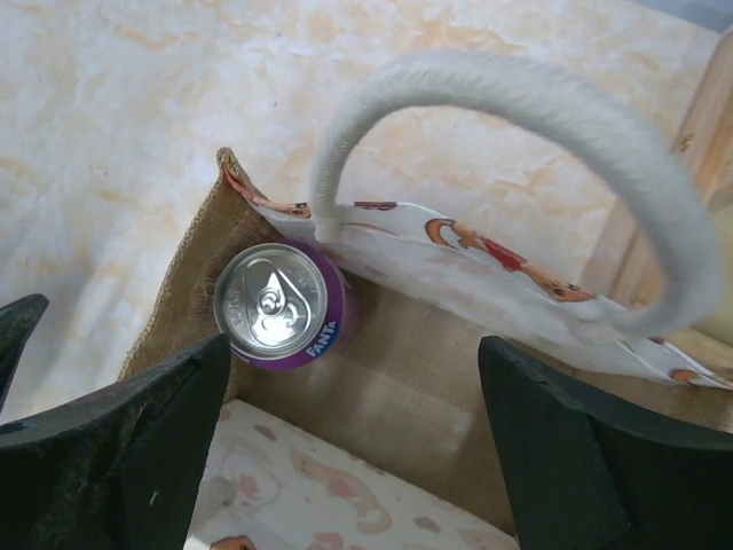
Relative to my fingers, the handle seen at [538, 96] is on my right.
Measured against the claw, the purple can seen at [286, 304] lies left.
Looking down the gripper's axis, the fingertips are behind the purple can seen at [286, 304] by 4.2 centimeters.
